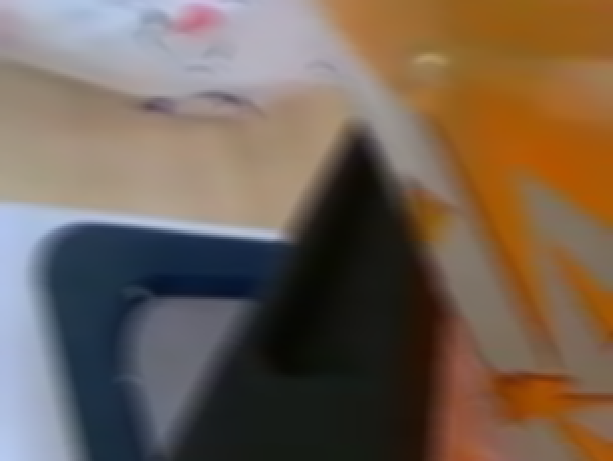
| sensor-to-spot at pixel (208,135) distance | 28.7 cm |
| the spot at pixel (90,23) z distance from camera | 24.2 cm |
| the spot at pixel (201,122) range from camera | 28.9 cm |
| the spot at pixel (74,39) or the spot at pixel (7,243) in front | the spot at pixel (7,243) |
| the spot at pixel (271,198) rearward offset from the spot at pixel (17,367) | 15.9 cm |
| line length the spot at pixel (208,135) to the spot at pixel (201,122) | 0.4 cm |
